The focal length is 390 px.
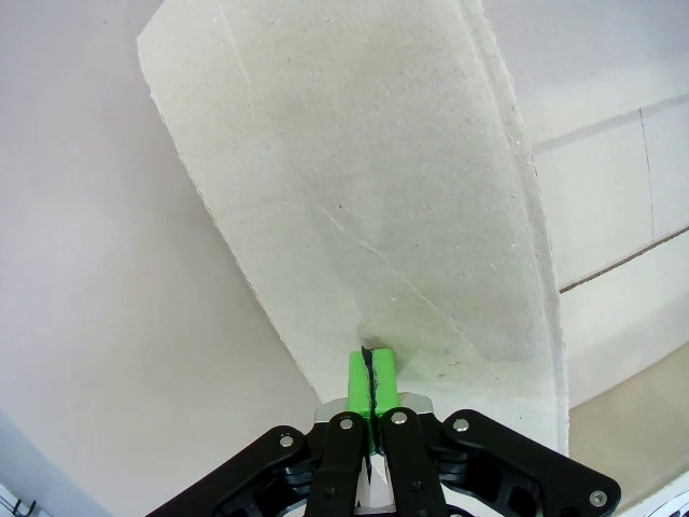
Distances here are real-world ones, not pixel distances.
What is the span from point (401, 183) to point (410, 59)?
0.035m

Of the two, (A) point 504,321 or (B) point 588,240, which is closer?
(A) point 504,321

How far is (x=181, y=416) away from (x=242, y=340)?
0.315 feet

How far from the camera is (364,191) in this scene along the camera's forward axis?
114 mm

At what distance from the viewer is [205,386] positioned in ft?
0.815

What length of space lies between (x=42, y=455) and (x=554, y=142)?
1.802 ft

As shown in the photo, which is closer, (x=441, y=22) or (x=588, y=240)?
(x=441, y=22)

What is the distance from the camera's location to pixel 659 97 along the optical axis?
0.534 feet

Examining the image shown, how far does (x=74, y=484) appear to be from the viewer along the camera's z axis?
328 millimetres

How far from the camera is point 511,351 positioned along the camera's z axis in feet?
0.400

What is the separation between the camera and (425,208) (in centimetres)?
10.9

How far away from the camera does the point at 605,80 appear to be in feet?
0.532

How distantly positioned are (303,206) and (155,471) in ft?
1.041

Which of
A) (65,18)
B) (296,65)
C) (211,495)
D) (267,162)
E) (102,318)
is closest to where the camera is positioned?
(211,495)

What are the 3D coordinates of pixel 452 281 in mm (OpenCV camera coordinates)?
(34, 6, 117)

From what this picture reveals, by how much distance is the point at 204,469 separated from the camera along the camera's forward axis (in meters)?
0.292

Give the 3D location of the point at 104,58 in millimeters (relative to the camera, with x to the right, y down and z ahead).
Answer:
(-125, -107, 158)

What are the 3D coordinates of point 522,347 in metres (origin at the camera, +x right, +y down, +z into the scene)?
(0.060, 0.028, 0.119)

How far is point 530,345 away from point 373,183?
74 millimetres

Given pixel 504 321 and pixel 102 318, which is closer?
pixel 504 321

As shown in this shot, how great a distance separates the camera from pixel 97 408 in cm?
26.4

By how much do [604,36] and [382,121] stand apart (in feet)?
0.542

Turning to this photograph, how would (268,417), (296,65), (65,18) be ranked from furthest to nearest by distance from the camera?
(268,417)
(65,18)
(296,65)
